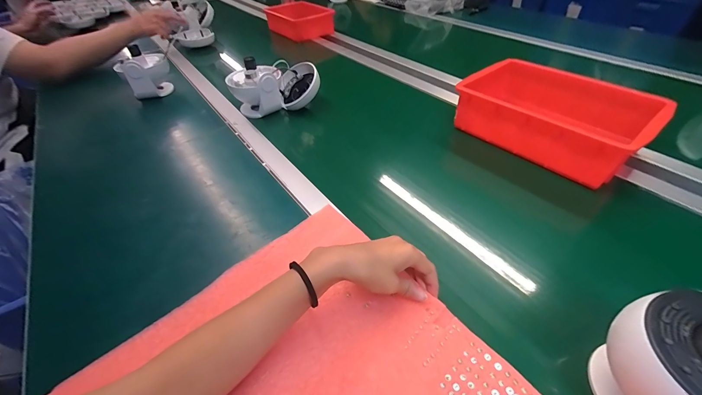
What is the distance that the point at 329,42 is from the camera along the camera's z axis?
1053mm

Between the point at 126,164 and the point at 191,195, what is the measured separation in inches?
7.91

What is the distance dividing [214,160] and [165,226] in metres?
0.169

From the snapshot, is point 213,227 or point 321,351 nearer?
point 321,351

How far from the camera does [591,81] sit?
1.841 ft

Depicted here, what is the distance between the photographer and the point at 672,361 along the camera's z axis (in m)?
0.210

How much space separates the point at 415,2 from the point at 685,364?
138.4 centimetres

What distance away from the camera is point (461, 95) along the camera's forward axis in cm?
58.4

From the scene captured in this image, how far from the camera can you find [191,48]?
1043mm

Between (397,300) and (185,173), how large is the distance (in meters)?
0.436

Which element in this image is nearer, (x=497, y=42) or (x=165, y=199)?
(x=165, y=199)

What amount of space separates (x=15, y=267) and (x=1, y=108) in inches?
21.11

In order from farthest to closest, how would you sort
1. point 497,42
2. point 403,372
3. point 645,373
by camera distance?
point 497,42 → point 403,372 → point 645,373

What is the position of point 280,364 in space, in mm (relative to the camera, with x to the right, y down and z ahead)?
(-69, 165, 297)

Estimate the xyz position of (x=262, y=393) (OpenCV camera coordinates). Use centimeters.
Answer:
(-8.3, 18.3, 28.1)

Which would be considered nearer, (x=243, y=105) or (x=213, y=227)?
(x=213, y=227)

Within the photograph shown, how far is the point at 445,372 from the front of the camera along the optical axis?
28.8 cm

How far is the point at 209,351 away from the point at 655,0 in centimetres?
265.3

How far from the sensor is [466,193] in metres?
0.694

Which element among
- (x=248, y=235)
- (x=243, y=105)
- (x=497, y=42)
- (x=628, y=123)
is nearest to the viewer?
(x=248, y=235)

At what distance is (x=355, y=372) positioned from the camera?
29.0 centimetres

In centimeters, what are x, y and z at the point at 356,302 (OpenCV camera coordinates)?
(0.7, 12.0, 34.3)

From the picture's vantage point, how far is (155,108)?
78.7 centimetres
